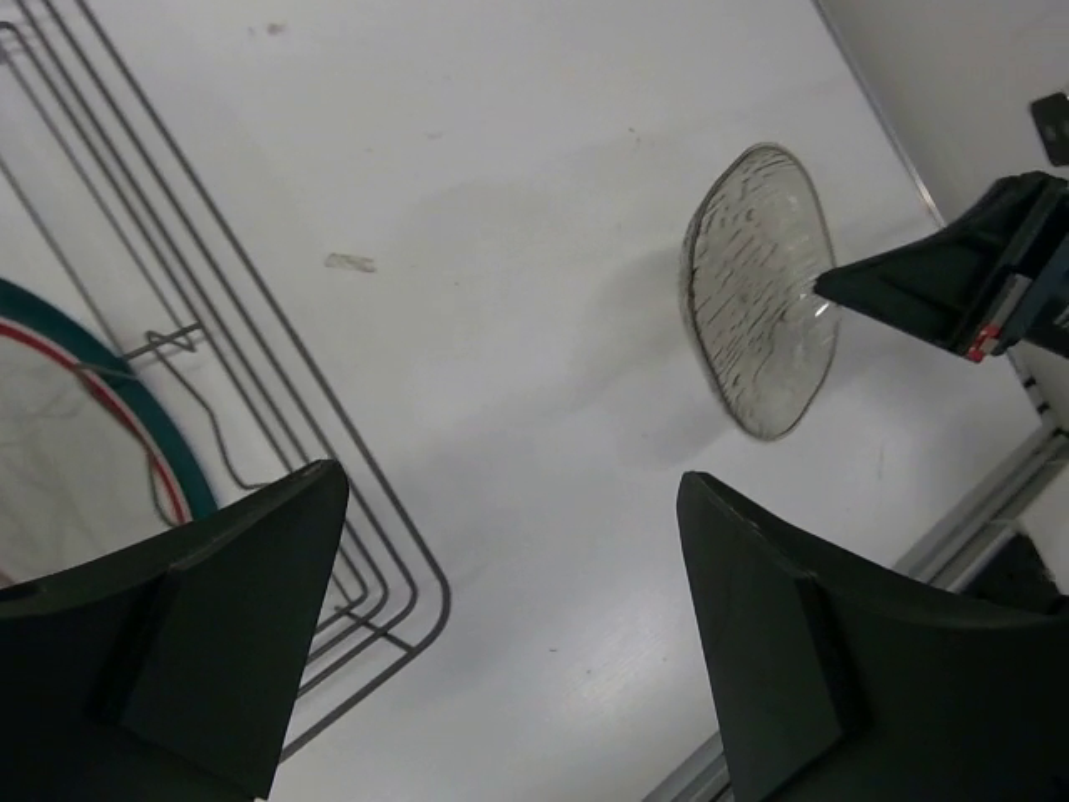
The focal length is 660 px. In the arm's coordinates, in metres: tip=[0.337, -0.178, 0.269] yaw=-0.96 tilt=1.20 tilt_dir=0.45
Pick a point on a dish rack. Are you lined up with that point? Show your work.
Dish rack: at (154, 263)
Where the gripper would land if it went straight down: (363, 550)
Gap right in the picture ≈ -0.129 m
Gap up in the picture ≈ 0.154 m
Picture right, in the arm's axes = (cos(yaw), sin(yaw)) = (cos(-0.96), sin(-0.96)) = (0.574, -0.819)
Picture up, in the arm's axes = (-sin(yaw), cos(yaw)) = (0.819, 0.574)
Move = gap right × picture right + gap up × picture up = -0.129 × (0.574, -0.819) + 0.154 × (0.819, 0.574) = (0.052, 0.194) m
Goal = tip + move = (0.337, -0.178) + (0.052, 0.194) = (0.389, 0.016) m
Distance to move = √(0.052² + 0.194²) = 0.201 m
Lined up (within 0.02 m)? 0.201 ≥ 0.02, so no
